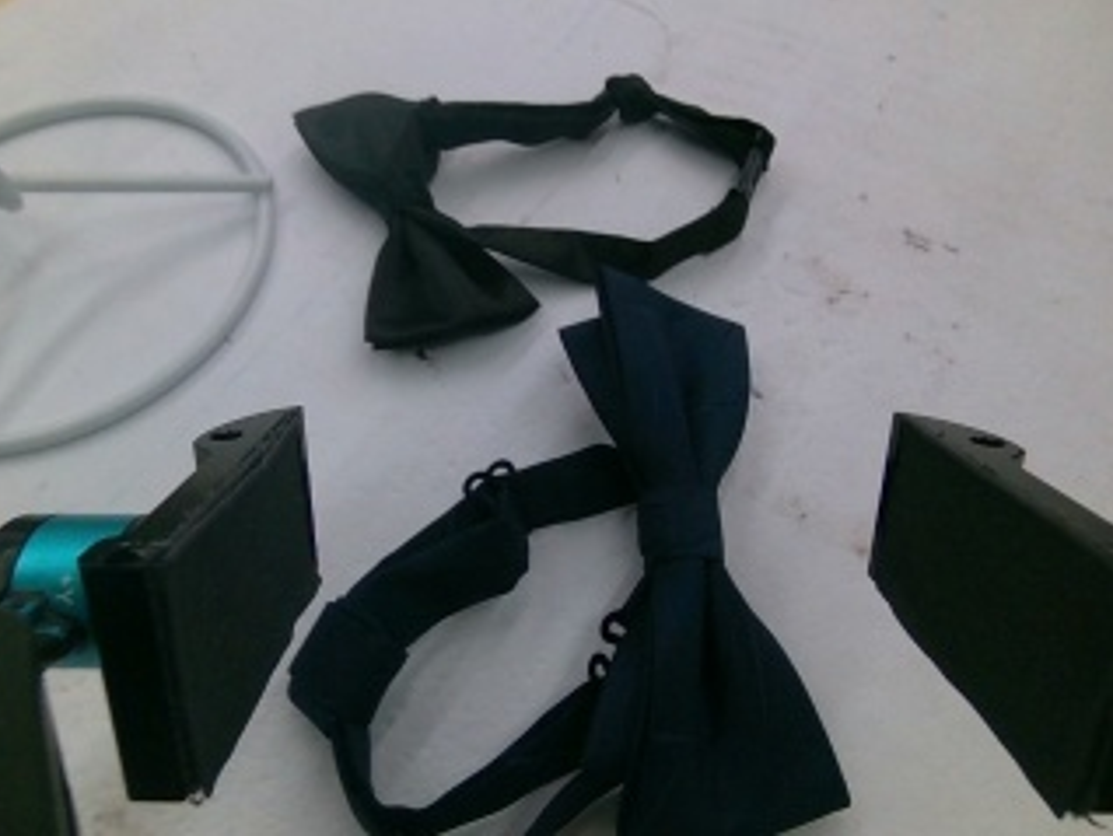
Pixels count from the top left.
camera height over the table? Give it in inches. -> 6.8
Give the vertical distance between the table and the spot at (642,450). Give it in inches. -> 0.9
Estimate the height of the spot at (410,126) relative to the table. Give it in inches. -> 0.7
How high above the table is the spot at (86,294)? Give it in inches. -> 0.0
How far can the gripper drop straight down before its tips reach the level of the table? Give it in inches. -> 2.7
